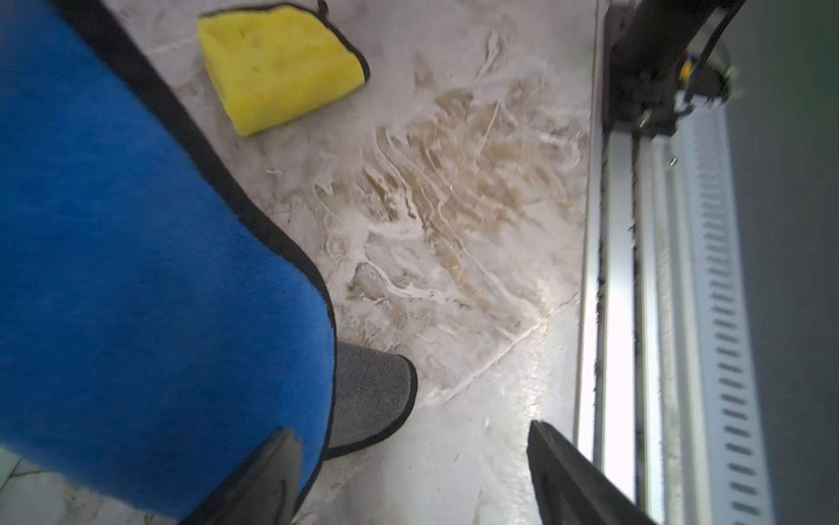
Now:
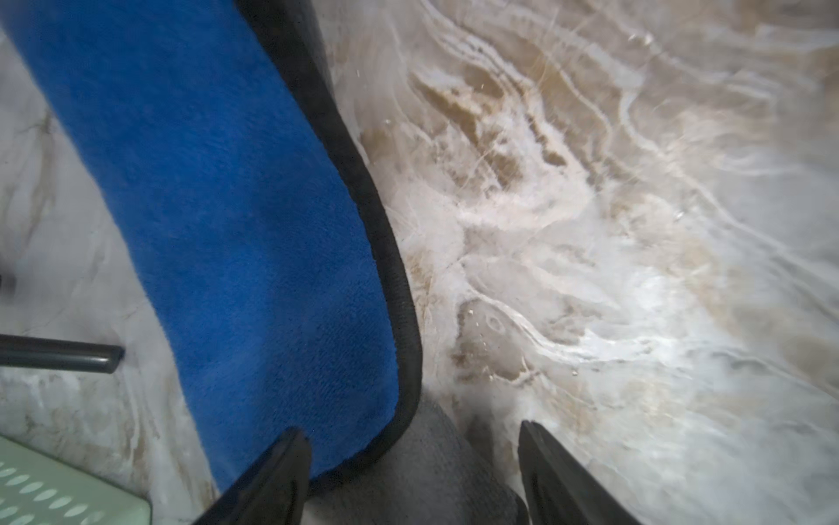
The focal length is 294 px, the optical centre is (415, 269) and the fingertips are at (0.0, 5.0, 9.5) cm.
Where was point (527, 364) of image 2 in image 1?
[382, 294]
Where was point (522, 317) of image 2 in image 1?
[384, 273]
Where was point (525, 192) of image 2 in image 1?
[398, 224]
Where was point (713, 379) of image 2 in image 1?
[453, 310]
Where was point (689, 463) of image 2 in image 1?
[439, 344]
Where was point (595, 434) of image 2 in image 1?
[404, 329]
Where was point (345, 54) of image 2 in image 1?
[336, 150]
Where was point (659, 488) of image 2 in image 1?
[426, 356]
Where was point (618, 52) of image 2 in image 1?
[441, 188]
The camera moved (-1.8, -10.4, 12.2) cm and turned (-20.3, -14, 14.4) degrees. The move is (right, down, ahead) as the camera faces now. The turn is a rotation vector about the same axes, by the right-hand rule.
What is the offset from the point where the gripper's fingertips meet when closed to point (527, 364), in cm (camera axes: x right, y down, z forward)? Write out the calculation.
Match in image 1: (382, 294)
Lens distortion: small
With the camera's turn undone = (382, 294) rotated by (20.3, 14, -14.4) degrees = (448, 187)
Parallax in y = 187 − 364 = -177 px
Pixels from centre = 187 − 269 = -82 px
Depth = (focal length × move down − pixels from centre × move ahead) / parallax = (294 × (-10.4) − (-82) × 12.2) / (-177) = (-3057.6 − (-1000.4)) / (-177) = -2057.2 / (-177) = 11.6 cm
Right of the camera ≈ 4.4 cm
Down from the camera ≈ 3.5 cm
Offset = (right, down, depth) − fingertips = (4.4, 3.5, 11.6) − (0.0, 5.0, 9.5) = (4.4, -1.5, 2.1) cm
Would closing now pinch that exact spot? no
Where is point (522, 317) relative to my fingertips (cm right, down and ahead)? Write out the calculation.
Match in image 1: (384, 273)
Lens distortion: small
With the camera's turn undone = (384, 273) rotated by (20.3, 14, -14.4) degrees = (445, 164)
Parallax in y = 164 − 317 = -153 px
Pixels from centre = 164 − 269 = -105 px
Depth = (focal length × move down − pixels from centre × move ahead) / parallax = (294 × (-10.4) − (-105) × 12.2) / (-153) = (-3057.6 − (-1281)) / (-153) = -1776.6 / (-153) = 11.6 cm
Right of the camera = (x − centre x) × depth / focal length = (522 − 415) × 11.6 / 294 = 4.2 cm
Down from the camera = (y − centre y) × depth / focal length = (317 − 269) × 11.6 / 294 = 1.9 cm
Offset = (right, down, depth) − fingertips = (4.2, 1.9, 11.6) − (0.0, 5.0, 9.5) = (4.2, -3.1, 2.1) cm
Would closing now pinch that exact spot? no
